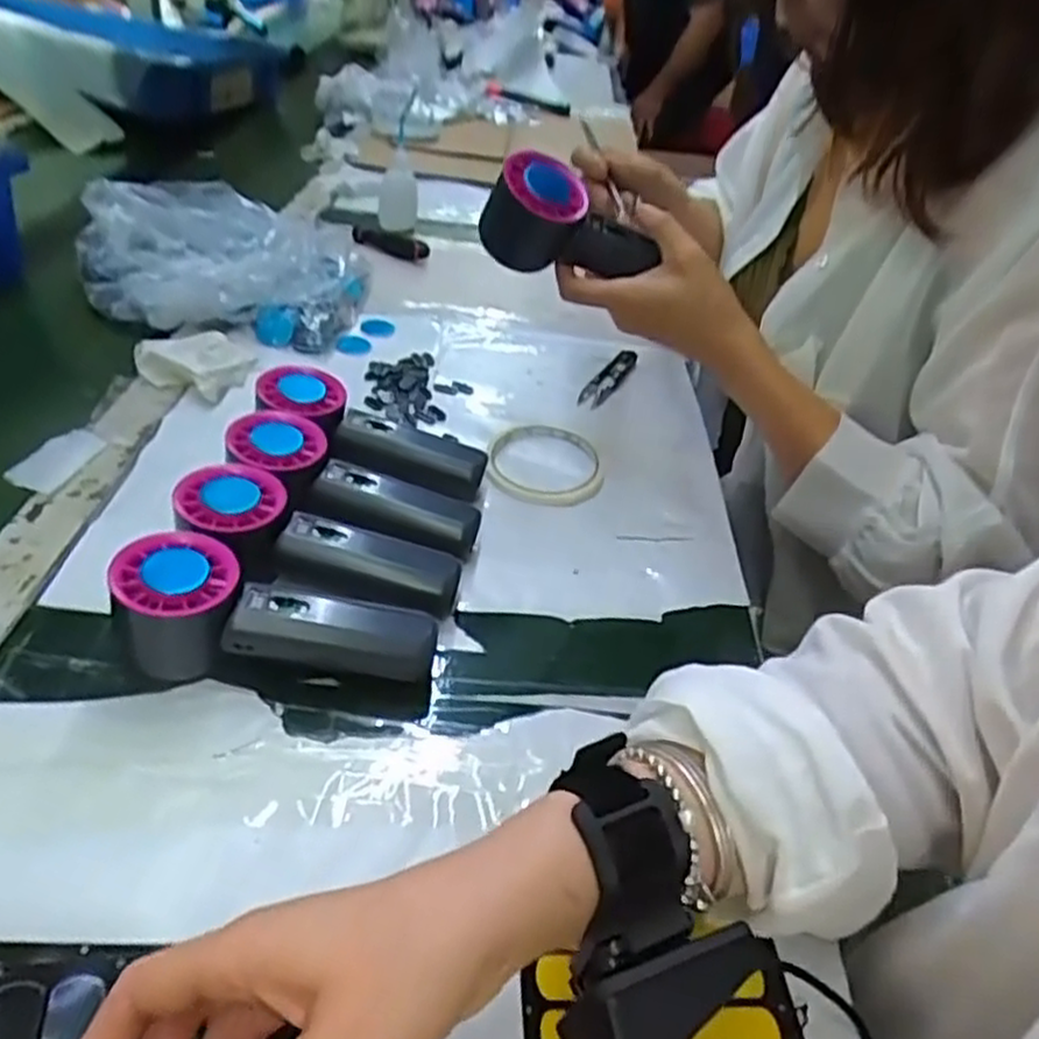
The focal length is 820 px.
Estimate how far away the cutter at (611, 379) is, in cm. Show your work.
Edges: (578, 405), (632, 350)
Actual span across the view ≈ 6.6 cm
Span in pixels = √((632 − 578)² + (405 − 350)²) = 77 px
Depth = focal length × actual span / span in pixels = 820 × 6.6 / 77 = 70.3 cm
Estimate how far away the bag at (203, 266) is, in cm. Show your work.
Edges: (76, 240), (368, 282)
Actual span across the view ≈ 25.4 cm
Span in pixels = √((368 − 76)² + (282 − 240)²) = 295 px
Depth = focal length × actual span / span in pixels = 820 × 25.4 / 295 = 70.6 cm
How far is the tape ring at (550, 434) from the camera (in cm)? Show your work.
Edges: (487, 465), (601, 465)
Actual span across the view ≈ 8.2 cm
Span in pixels = 601 − 487 = 114 px
Depth = focal length × actual span / span in pixels = 820 × 8.2 / 114 = 59.0 cm
